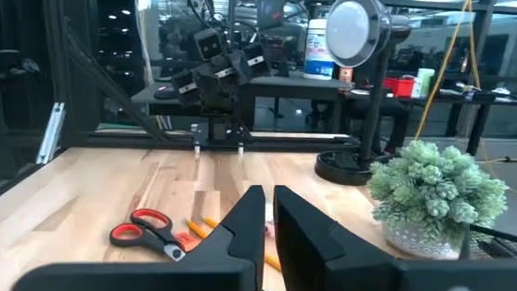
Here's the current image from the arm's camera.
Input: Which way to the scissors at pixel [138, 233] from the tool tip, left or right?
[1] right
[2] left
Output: 2
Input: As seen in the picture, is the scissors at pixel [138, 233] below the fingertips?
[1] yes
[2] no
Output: 1
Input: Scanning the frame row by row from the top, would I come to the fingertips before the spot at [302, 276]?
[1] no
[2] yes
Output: 2
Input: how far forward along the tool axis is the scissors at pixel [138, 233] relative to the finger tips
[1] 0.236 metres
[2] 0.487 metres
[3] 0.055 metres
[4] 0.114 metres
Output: 1
